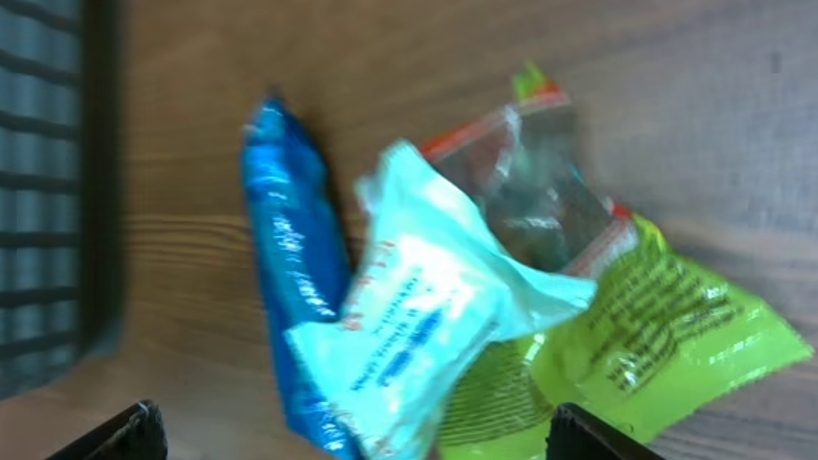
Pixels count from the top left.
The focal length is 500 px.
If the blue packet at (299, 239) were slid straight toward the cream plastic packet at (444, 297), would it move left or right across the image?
Right.
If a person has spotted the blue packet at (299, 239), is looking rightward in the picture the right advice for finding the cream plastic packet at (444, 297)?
Yes.
